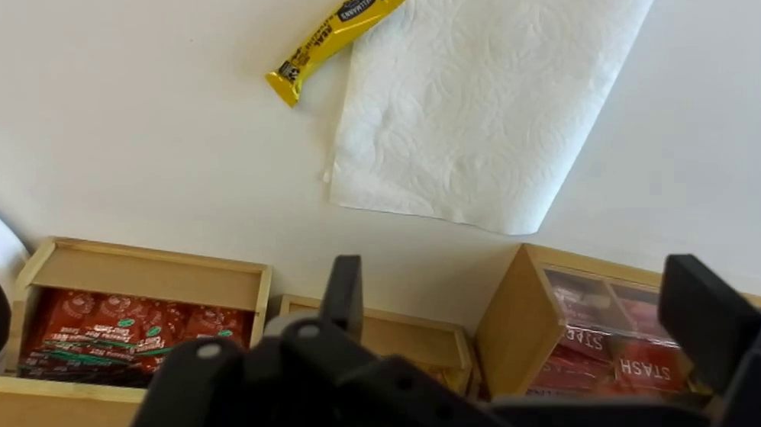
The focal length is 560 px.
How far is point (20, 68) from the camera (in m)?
0.351
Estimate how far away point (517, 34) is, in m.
0.362
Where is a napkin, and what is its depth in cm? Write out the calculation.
Pixel: (485, 69)
Edges: (359, 40), (612, 83)
Span in the image = sqrt((612 - 359)^2 + (83 - 40)^2) = 257 px
Actual span ≈ 17.8 cm
Distance = focal length * actual span / span in the image = 560 * 17.8 / 257 = 38.8 cm
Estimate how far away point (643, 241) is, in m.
0.475
